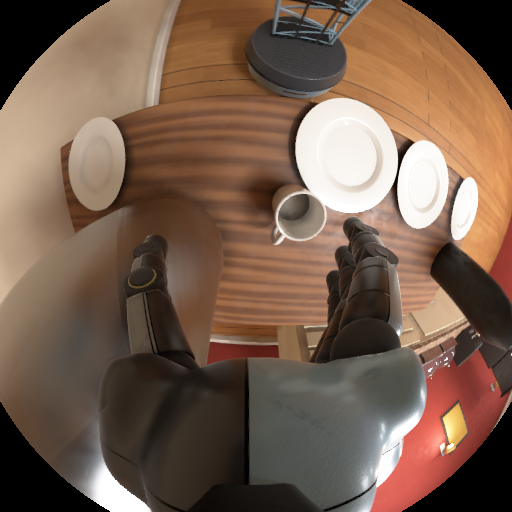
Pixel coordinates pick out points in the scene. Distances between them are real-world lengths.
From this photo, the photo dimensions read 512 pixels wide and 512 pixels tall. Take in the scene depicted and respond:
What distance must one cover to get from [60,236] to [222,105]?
78.7 centimetres

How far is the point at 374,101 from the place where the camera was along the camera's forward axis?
0.75 m

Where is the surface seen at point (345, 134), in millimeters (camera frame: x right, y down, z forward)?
(187, -254, 277)

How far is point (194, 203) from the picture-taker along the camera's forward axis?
351 mm

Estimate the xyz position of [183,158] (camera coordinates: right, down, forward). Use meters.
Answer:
(-0.153, -0.206, 0.314)

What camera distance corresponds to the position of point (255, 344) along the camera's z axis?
2.05 meters

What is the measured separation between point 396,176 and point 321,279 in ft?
1.16

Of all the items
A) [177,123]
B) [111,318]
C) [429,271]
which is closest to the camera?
[111,318]

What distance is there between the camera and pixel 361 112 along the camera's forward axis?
0.774 feet

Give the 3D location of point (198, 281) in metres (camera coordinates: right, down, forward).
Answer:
(-0.075, 0.033, 0.221)

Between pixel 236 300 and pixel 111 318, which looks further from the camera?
pixel 236 300

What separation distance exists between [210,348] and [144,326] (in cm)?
226.2

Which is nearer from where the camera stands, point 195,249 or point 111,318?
point 111,318

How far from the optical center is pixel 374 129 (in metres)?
0.25

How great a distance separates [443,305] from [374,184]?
7.195 feet

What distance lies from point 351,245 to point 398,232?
1.464 ft

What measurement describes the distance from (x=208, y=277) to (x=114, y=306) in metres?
0.16

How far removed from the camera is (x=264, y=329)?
2012 millimetres

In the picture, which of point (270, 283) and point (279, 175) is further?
point (270, 283)

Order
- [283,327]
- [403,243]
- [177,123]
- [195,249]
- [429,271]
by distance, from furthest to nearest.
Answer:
[283,327] > [429,271] > [403,243] > [177,123] > [195,249]

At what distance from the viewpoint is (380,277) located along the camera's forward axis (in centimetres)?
6.2

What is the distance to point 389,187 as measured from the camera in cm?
31.7

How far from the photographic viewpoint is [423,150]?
251 mm
